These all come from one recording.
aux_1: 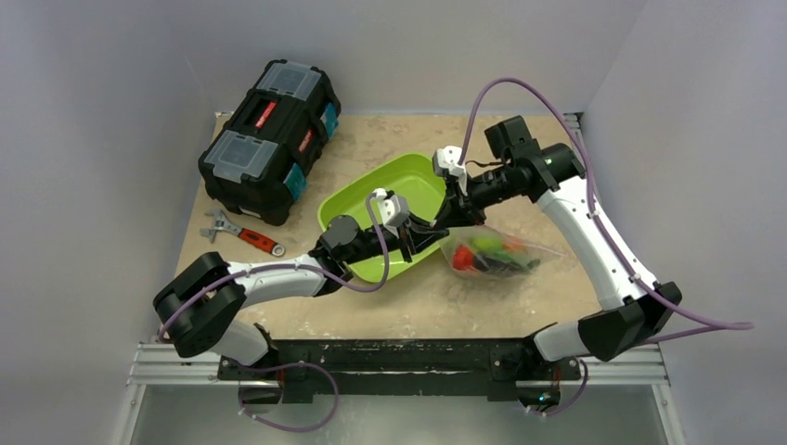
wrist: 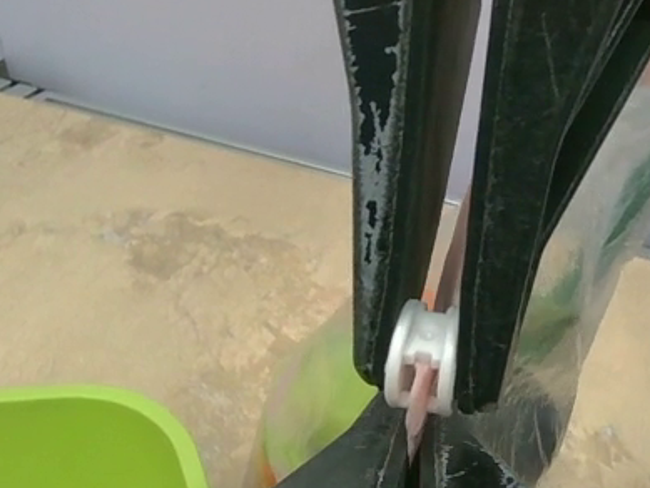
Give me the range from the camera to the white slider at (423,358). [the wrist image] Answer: 101 millimeters.
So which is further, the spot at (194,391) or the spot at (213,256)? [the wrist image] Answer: The spot at (213,256), by depth.
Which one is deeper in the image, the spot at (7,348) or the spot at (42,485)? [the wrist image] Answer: The spot at (7,348) is further.
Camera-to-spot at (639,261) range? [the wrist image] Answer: Looks like 588 millimeters.
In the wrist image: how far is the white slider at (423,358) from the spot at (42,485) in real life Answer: roughly 328 millimeters
